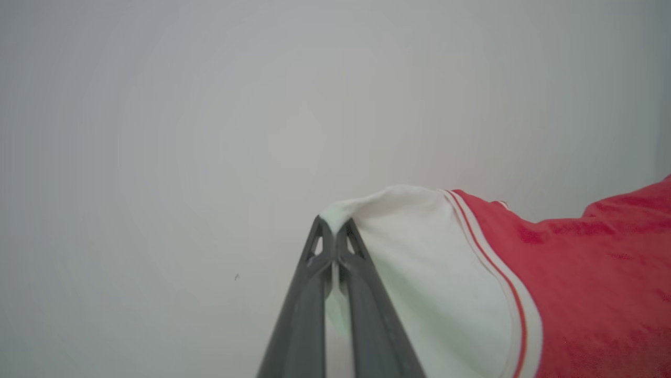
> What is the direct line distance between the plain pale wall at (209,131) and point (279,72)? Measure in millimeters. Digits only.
114
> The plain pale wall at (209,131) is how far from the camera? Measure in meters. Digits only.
0.314
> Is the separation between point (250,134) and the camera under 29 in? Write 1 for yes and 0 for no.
1
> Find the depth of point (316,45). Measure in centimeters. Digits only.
32.8
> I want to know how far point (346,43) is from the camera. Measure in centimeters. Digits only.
33.1
